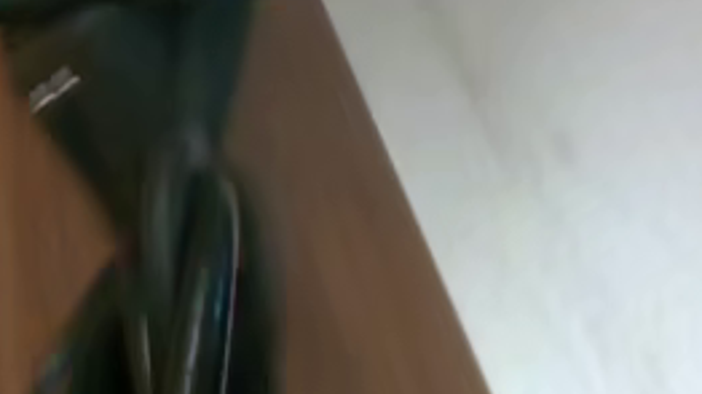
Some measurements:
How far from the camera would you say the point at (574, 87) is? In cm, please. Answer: Roughly 79.0 cm
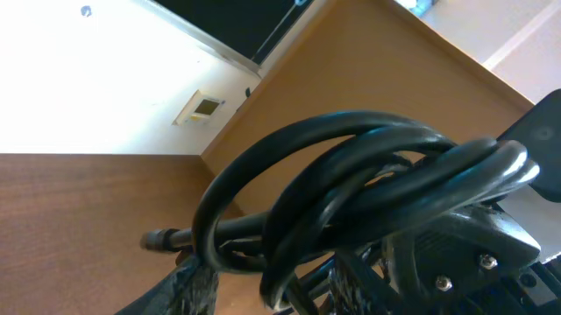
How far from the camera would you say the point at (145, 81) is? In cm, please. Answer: Roughly 65.3 cm
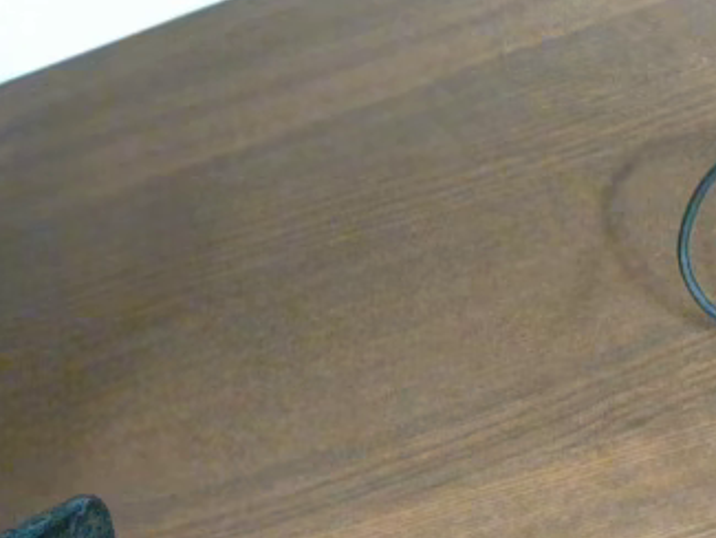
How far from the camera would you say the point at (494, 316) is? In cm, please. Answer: Roughly 43.4 cm
